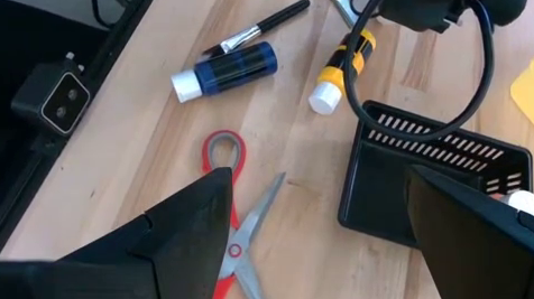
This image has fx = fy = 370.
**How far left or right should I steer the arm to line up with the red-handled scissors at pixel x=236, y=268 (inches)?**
left 2.2 in

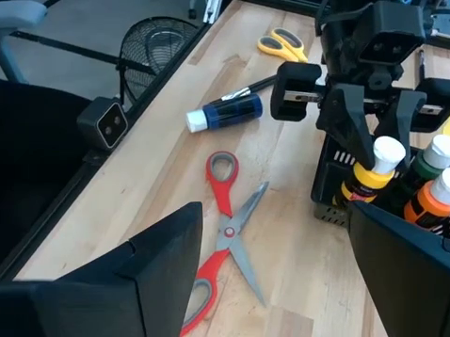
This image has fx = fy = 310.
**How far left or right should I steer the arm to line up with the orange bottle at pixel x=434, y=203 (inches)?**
right 6.0 in

